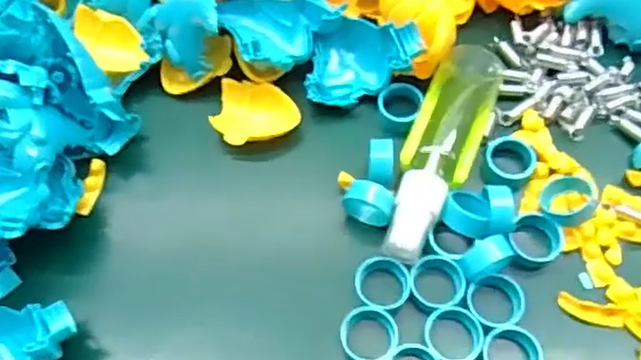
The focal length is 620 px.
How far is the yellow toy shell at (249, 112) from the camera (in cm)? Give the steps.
Edges: (208, 117), (302, 117)
Physical size ≈ 5.1 cm
Size in the image = 302 - 208 = 94 px
Depth = focal length * physical size / size in the image = 620 * 5.1 / 94 = 33.6 cm
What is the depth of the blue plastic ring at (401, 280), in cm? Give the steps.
Edges: (354, 283), (410, 283)
Physical size ≈ 2.7 cm
Size in the image = 410 - 354 = 56 px
Depth = focal length * physical size / size in the image = 620 * 2.7 / 56 = 29.9 cm
